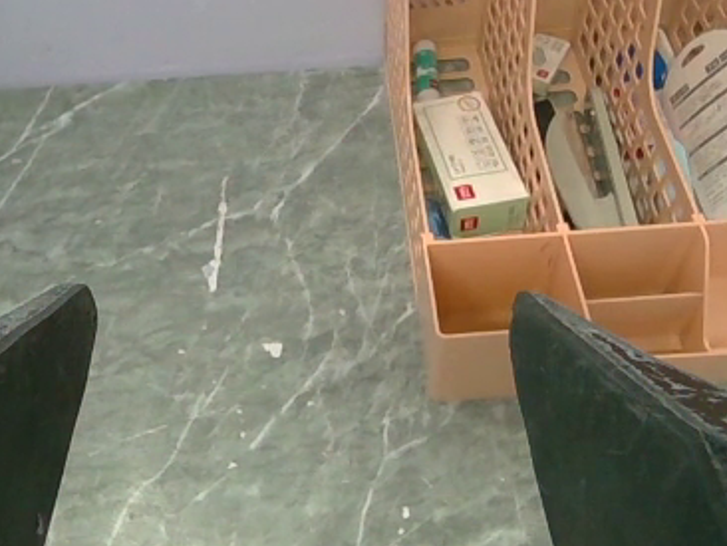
Prompt: For the spot at pixel (565, 336) and the spot at pixel (531, 8), whose distance to the camera is larger? Reply in plain English.
Response: The spot at pixel (531, 8) is further away.

Prompt: The spot at pixel (116, 145) is it farther from camera than the spot at pixel (26, 473)? Reply YES or NO.
Response: YES.

Prompt: the camera and the spot at pixel (80, 10) more than 16 in apart? Reply YES or NO.
Response: YES.

Prompt: What's the distance to the spot at pixel (696, 157) from the camera position in inches? Reply in plain English.
Response: The camera is 22.3 in from the spot at pixel (696, 157).

